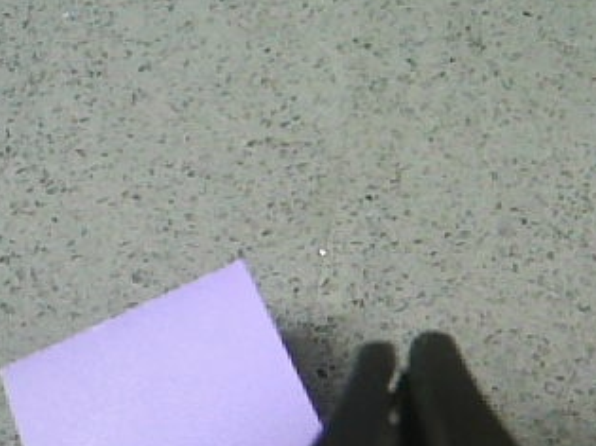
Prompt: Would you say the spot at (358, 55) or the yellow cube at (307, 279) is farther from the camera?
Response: Yellow cube not found.

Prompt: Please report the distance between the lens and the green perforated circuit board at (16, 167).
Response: Can't see any green perforated circuit board.

Prompt: Please report the distance between the lens and the spot at (4, 225).
Response: 12.4 inches.

Prompt: Point to a lilac cube, then give the depth in inches.
Response: (159, 428), 8.7 inches

Prompt: Straight-line distance, the spot at (447, 233) to the spot at (292, 348)?
Response: 2.4 inches.

